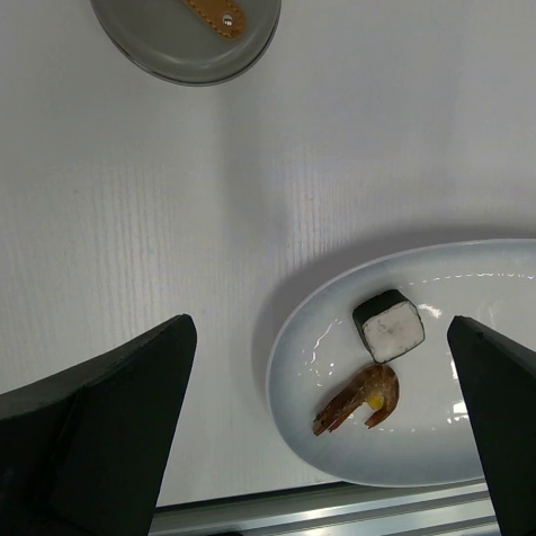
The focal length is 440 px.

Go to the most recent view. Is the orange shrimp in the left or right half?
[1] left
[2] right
2
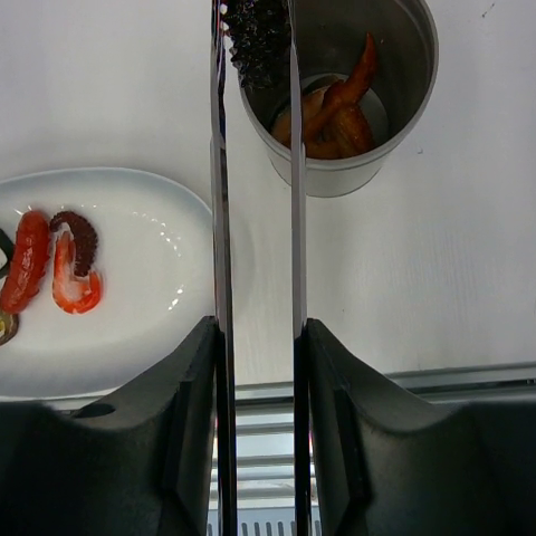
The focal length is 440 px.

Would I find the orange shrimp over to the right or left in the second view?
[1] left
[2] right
1
